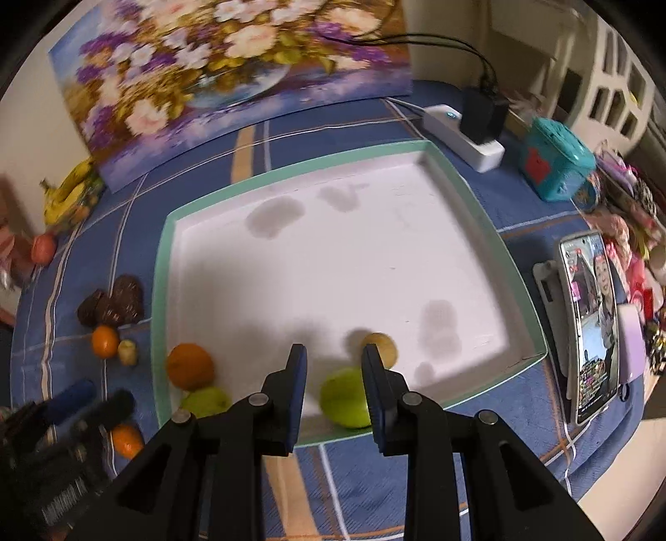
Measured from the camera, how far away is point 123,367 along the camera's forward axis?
19.3cm

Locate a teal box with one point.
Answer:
(553,162)

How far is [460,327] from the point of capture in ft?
0.573

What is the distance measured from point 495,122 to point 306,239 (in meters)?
0.249

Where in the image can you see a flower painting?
(233, 70)

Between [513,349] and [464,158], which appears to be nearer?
[513,349]

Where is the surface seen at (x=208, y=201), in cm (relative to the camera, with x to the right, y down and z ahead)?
(-12.8, -8.7, 23.2)

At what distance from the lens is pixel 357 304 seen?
0.192 metres

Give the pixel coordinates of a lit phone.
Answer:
[591, 324]

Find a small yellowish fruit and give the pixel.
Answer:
(385, 345)

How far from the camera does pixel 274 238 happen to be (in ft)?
0.745

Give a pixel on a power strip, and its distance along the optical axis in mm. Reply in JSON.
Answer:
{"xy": [478, 154], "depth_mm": 230}

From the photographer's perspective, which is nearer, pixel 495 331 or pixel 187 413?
pixel 187 413

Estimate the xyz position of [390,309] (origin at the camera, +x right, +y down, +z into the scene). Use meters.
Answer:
(0.044, 0.018, 0.188)

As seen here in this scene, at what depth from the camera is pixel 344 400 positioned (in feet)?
0.445

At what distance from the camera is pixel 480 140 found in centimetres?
22.1

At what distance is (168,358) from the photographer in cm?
16.1

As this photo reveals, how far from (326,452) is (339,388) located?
0.060 m

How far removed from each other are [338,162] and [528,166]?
242 millimetres

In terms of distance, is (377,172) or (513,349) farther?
(377,172)

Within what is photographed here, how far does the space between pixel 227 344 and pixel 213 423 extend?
130 millimetres

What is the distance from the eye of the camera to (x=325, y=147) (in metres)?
0.278
